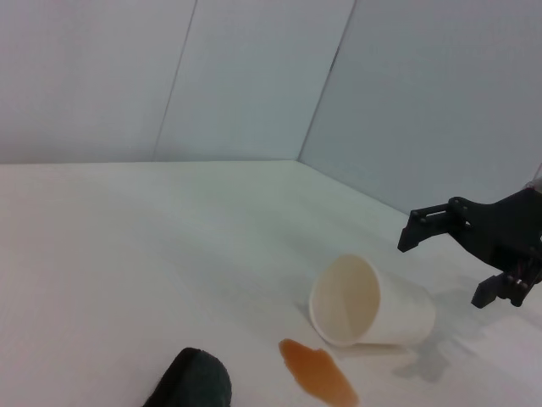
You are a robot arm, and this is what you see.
Test: the tipped white cup width greater than 1 inch? -> Yep
Need the tipped white cup's length. Give it in inches. -> 4.1 inches
What is the depth value of the tipped white cup? Give it in inches. -> 15.7 inches
